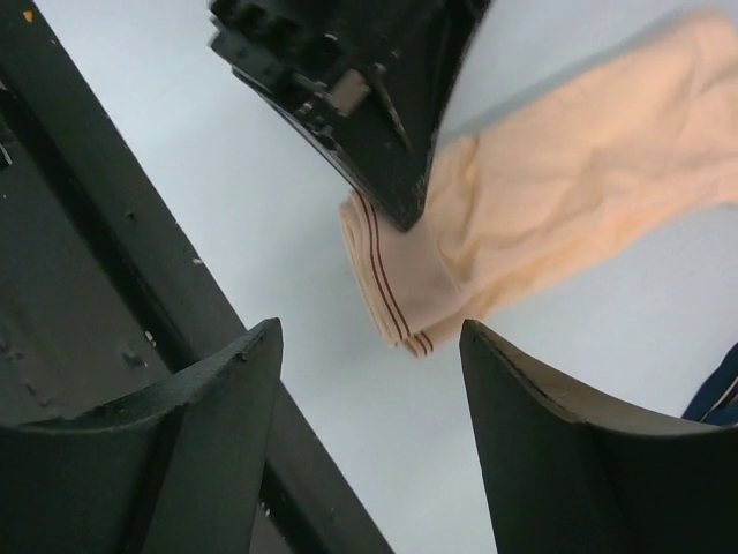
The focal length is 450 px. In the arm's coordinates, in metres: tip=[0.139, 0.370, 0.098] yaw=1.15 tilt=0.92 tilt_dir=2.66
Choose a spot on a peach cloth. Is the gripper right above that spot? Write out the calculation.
Peach cloth: pixel (626, 150)
Where the gripper would land: (360, 317)
Error right in the image ≈ 0.134 m
Error up in the image ≈ 0.083 m
Image right, in the arm's axes = (cos(yaw), sin(yaw)) = (cos(1.15), sin(1.15)) = (0.408, 0.913)
Image up, in the arm's axes = (-sin(yaw), cos(yaw)) = (-0.913, 0.408)
Move = error right × image right + error up × image up = 0.134 × (0.408, 0.913) + 0.083 × (-0.913, 0.408) = (-0.021, 0.156) m
Goal = tip + move = (0.139, 0.370) + (-0.021, 0.156) = (0.118, 0.526) m
Distance to move = √((-0.021)² + 0.156²) = 0.157 m
Lined up (within 0.02 m)? 0.157 ≥ 0.02, so no
